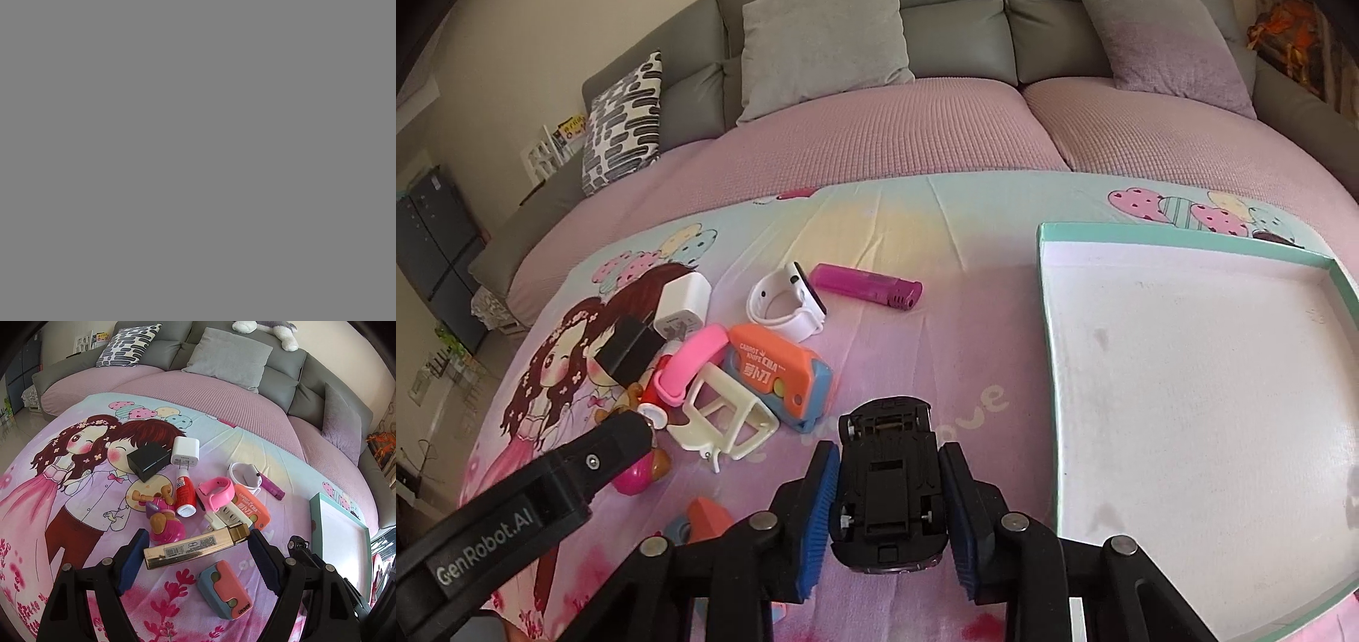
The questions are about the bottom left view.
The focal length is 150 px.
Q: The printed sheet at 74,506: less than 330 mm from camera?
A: Yes.
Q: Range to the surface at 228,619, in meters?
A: 0.114 m.
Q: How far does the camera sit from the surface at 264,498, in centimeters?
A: 23.7 cm.
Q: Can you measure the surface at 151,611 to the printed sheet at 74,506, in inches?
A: 6.5 in.
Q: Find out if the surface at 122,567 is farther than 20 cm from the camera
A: No.
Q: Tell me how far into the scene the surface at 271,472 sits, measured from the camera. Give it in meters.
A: 0.272 m.
